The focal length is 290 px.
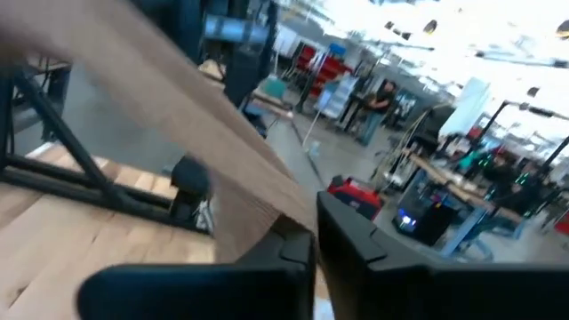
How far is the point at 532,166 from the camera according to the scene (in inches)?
113.96

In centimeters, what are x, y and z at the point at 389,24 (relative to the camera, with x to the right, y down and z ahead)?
(165.7, -207.7, 445.3)

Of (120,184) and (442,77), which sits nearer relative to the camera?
(120,184)

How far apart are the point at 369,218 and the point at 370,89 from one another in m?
2.819

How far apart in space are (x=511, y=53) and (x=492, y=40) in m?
0.304

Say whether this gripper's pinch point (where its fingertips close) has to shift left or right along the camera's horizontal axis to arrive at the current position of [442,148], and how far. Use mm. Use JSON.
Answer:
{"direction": "right", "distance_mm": 1931}

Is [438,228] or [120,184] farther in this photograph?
[438,228]

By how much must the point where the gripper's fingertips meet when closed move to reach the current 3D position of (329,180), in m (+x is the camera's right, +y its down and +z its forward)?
(0.541, 0.253, 3.367)

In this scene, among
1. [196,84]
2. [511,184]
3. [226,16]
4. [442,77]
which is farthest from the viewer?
[442,77]

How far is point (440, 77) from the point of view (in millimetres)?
4354

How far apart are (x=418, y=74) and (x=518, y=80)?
1275mm

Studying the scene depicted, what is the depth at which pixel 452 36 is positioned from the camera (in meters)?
4.129

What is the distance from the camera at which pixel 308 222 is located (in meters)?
0.081

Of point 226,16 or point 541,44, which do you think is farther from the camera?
point 541,44

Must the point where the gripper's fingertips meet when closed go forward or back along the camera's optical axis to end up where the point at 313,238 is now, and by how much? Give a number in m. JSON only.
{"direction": "back", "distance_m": 0.033}

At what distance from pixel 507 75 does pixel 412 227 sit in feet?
8.392

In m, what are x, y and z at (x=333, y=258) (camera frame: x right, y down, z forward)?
(0.014, 0.028, 0.081)

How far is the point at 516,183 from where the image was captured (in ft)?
9.309

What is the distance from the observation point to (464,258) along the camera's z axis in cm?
306.2

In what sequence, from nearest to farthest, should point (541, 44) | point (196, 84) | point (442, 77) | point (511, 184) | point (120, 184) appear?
point (196, 84) < point (120, 184) < point (511, 184) < point (541, 44) < point (442, 77)

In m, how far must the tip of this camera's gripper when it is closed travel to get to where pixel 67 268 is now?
0.515

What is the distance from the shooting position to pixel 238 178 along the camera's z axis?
93 mm

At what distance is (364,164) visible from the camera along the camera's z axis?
184.71 inches

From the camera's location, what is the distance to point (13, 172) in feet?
1.813

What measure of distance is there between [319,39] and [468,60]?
223.3 centimetres

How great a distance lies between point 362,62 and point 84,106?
3.922 metres

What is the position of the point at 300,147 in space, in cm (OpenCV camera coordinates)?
(24.9, -15.1, 416.2)
